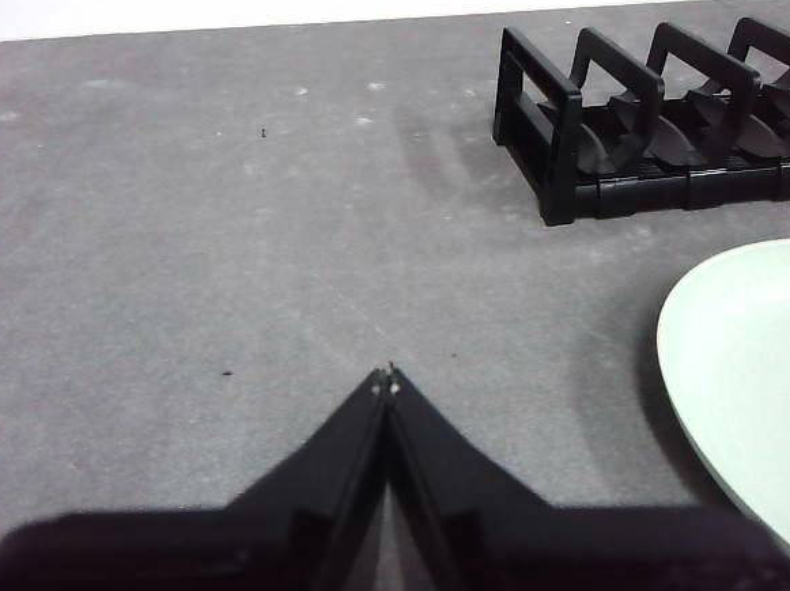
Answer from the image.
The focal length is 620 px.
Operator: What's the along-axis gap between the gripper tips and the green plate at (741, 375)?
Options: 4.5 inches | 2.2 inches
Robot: 4.5 inches
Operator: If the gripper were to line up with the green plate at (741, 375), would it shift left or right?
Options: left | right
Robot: right
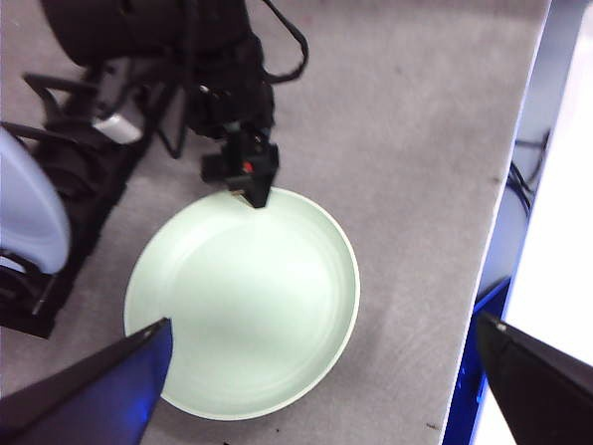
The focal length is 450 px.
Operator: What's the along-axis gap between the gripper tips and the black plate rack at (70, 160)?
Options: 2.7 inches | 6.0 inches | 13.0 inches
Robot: 13.0 inches
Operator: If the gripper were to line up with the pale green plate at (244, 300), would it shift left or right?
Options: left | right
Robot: left
